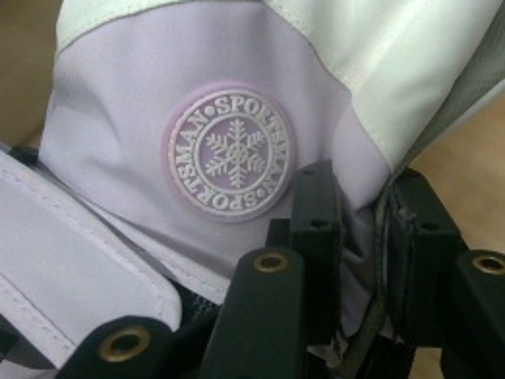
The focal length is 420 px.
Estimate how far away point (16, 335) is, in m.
0.104
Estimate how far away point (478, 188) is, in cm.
20.0
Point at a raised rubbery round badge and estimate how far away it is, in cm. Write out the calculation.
Location: (231, 149)
Edges: (184, 111), (278, 195)
Apparent span = sqrt((278 - 184)**2 + (195 - 111)**2) = 126 px
Actual span ~ 2.7 cm
Distance = focal length * actual span / apparent span = 420 * 2.7 / 126 = 9.0 cm
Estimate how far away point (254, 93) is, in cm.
8.8
